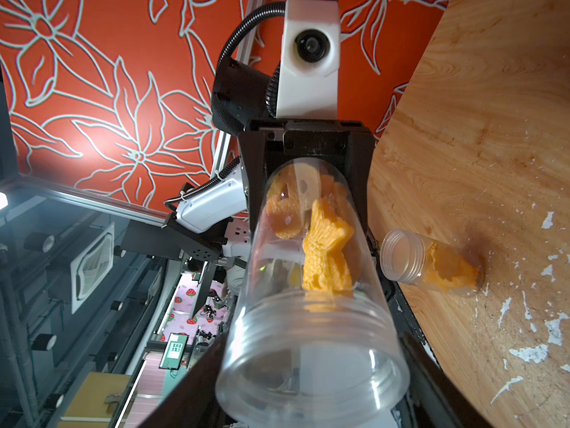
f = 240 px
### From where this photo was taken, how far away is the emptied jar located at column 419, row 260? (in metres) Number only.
0.288

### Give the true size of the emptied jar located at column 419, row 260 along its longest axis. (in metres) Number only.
0.143

